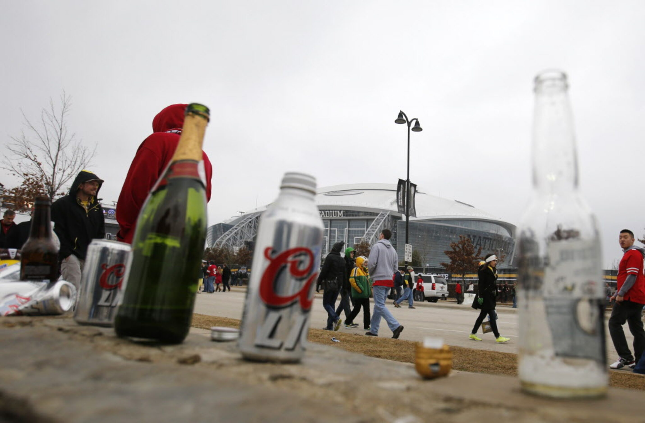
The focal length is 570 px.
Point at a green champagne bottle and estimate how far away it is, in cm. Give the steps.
Location: (168, 244)
Endpoints: (149, 339), (197, 105)
Apparent span = √((197 − 149)² + (339 − 105)²) = 239 px
Actual span ≈ 29.5 cm
Distance = focal length × actual span ÷ apparent span = 570 × 29.5 ÷ 239 = 70.4 cm
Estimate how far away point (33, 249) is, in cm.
98.1
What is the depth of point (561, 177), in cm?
58.2
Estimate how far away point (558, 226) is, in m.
0.569
